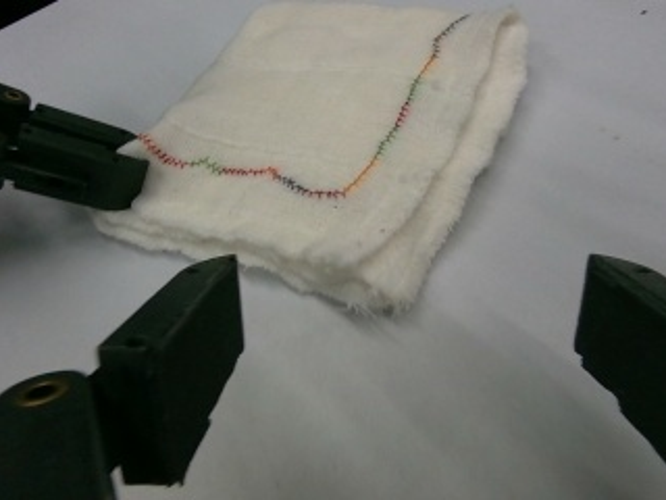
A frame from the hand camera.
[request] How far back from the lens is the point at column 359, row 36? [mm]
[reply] 194 mm
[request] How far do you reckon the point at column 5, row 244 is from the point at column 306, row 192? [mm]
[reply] 140 mm
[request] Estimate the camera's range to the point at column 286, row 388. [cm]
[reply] 13.3 cm
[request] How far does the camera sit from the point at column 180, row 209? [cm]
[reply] 16.9 cm
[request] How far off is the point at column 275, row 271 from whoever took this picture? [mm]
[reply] 155 mm
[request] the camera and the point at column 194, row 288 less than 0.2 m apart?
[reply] yes
